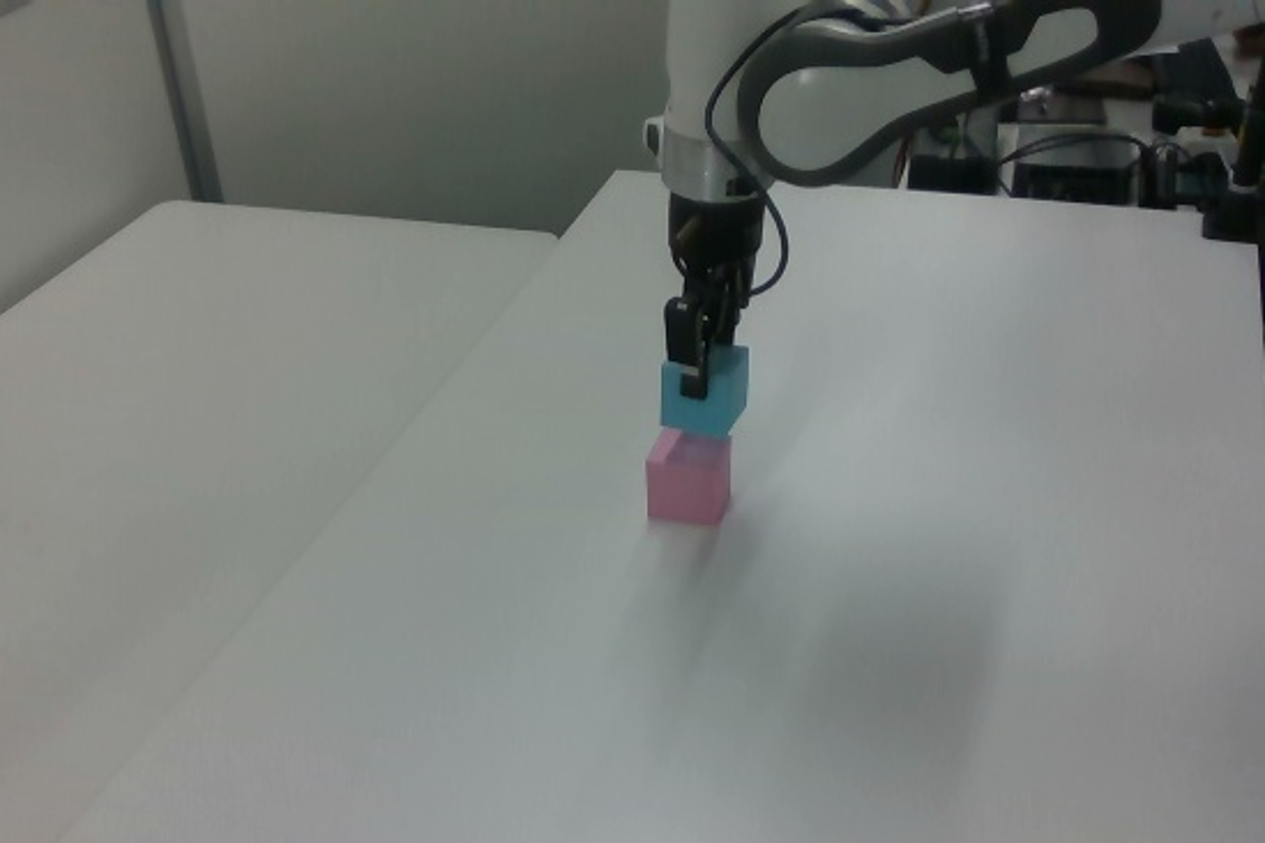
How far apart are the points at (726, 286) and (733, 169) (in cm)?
10.8
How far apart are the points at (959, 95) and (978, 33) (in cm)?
3.8
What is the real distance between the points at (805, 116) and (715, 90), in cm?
12.4
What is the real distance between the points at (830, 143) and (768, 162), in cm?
4.7
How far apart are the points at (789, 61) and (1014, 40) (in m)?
0.137
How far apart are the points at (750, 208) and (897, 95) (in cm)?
20.0
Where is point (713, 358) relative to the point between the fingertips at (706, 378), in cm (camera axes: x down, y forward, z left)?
-2.0, 1.9, -0.8
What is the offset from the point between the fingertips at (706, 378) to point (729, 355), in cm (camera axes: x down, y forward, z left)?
-2.1, 0.9, -2.1
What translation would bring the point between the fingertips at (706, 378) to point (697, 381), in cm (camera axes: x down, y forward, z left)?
0.7, -4.3, 1.3
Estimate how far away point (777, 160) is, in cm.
93.1
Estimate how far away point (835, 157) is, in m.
0.917
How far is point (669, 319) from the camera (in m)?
1.106
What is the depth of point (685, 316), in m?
1.097
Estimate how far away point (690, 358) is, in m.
1.130
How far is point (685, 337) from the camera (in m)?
1.113
